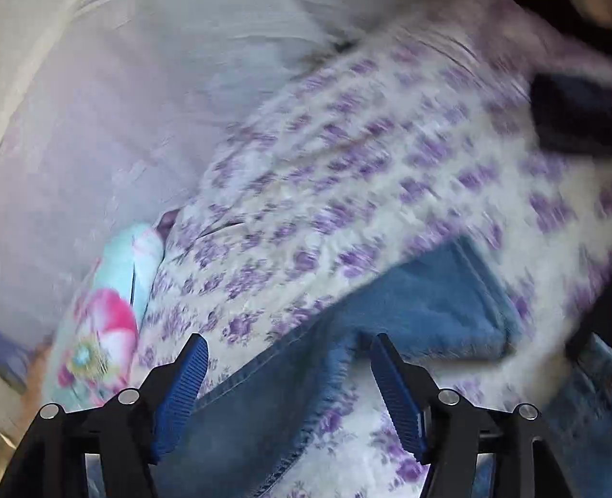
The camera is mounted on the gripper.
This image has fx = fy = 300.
Does the point at (407,204) fall at a range of less than 700mm from the camera? Write 1 for yes and 0 for no. -> 1
Give me the range from the camera to the point at (456,252). -> Around 206mm.
camera to the point at (324,458) distance pls -> Around 181mm.
Which has the lower depth value, the point at (210,312) or the point at (430,200)? -> The point at (430,200).
What is the distance between the camera and the point at (464,175)? -> Around 292mm.
What's the distance between the point at (430,200) and the point at (210,312)? -> Around 343mm.
